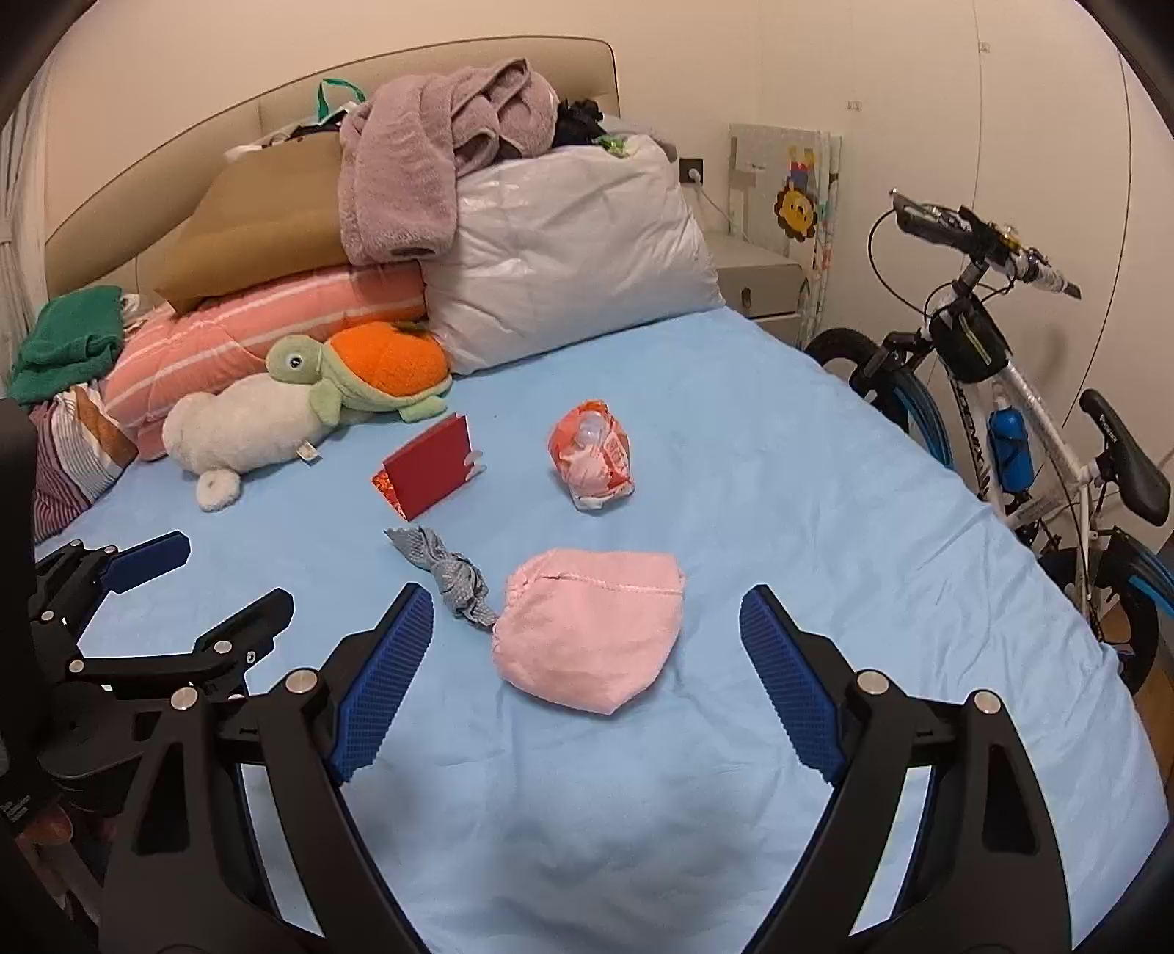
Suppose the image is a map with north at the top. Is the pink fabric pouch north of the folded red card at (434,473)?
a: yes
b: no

b

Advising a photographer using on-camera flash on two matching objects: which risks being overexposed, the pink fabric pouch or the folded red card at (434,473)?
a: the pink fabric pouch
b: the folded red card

a

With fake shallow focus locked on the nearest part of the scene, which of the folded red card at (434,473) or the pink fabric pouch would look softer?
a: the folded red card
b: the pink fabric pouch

a

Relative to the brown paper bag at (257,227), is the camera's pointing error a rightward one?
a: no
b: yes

b

